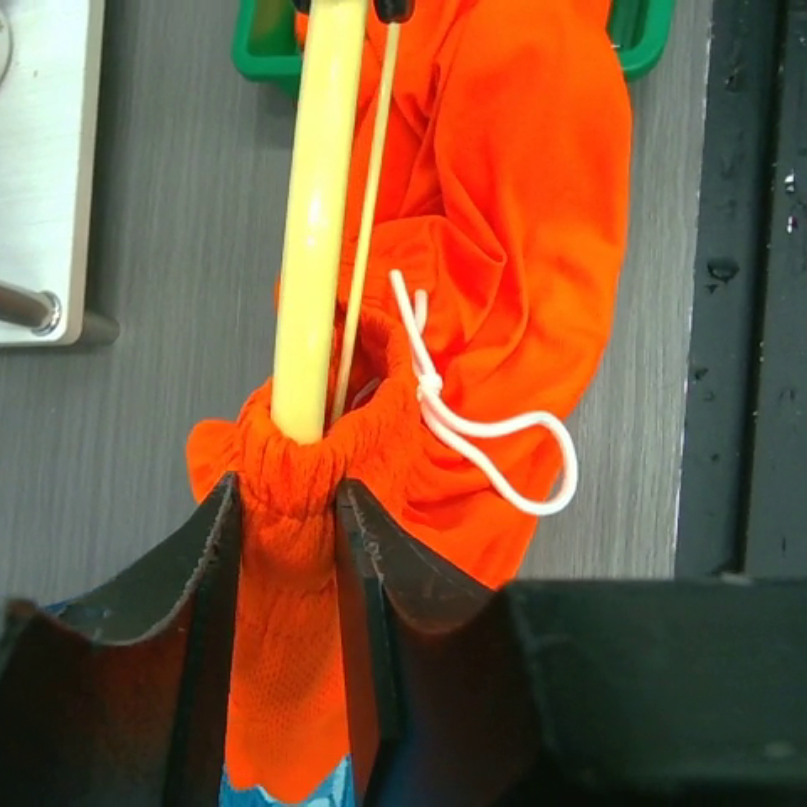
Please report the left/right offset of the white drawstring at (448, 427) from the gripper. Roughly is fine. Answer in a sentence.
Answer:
The left/right gap between the gripper fingers and the white drawstring at (448, 427) measures 6 cm to the right.
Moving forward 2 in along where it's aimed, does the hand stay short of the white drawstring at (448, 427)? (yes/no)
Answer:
yes
